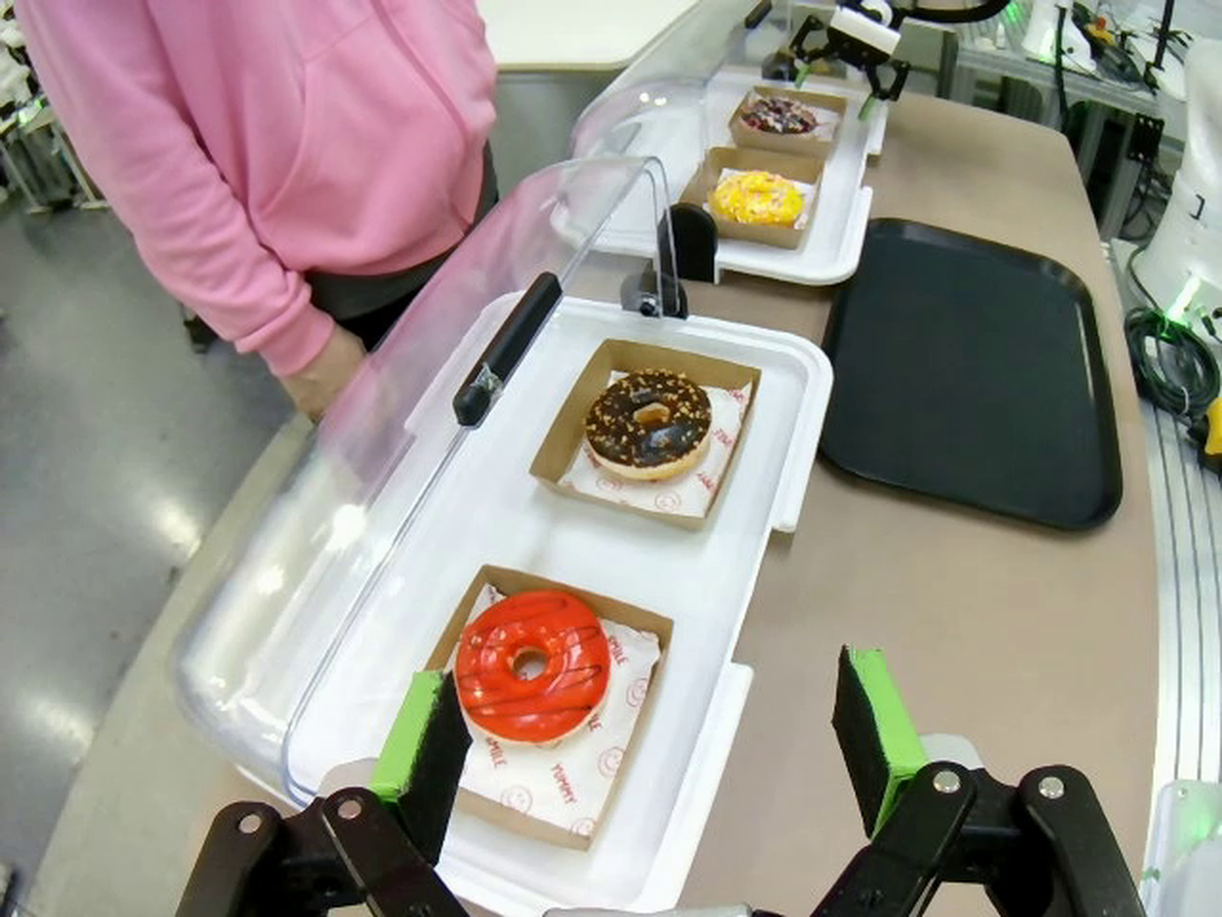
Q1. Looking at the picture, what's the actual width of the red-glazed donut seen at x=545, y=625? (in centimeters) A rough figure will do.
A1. My estimate is 9 cm.

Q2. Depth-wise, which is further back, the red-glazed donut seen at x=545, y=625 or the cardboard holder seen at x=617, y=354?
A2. The cardboard holder is farther.

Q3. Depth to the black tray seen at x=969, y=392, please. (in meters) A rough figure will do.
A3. 0.52 m from the camera.

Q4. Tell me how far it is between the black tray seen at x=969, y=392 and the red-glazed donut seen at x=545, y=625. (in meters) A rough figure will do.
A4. About 0.39 m, straight-line.

